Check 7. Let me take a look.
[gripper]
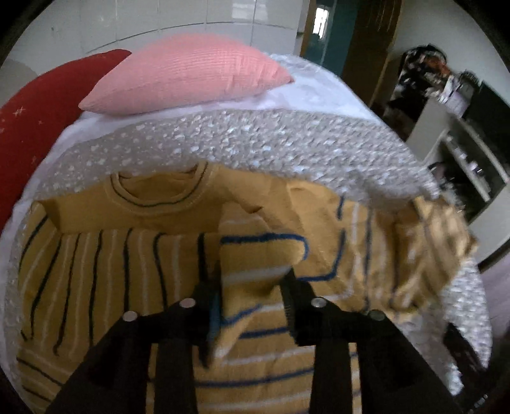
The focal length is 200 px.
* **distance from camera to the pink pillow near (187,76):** 10.6 in.
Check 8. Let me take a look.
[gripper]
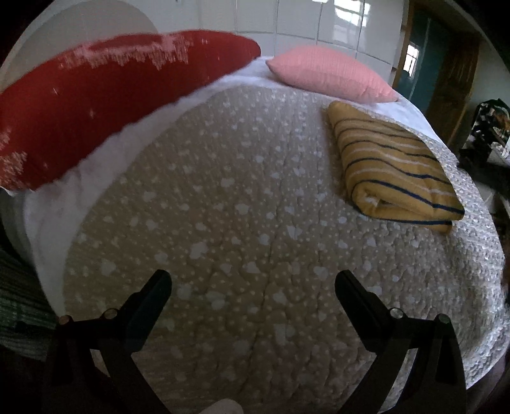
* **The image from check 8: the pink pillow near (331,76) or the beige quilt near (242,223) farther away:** The pink pillow.
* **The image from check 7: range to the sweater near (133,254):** 6.0 in.
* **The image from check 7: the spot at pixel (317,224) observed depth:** 7.5 in.
